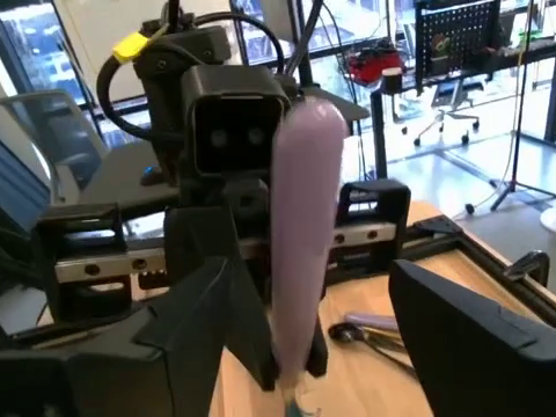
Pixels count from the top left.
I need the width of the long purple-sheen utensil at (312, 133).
Around 15 mm, I'd say.
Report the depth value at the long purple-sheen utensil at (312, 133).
76 mm.
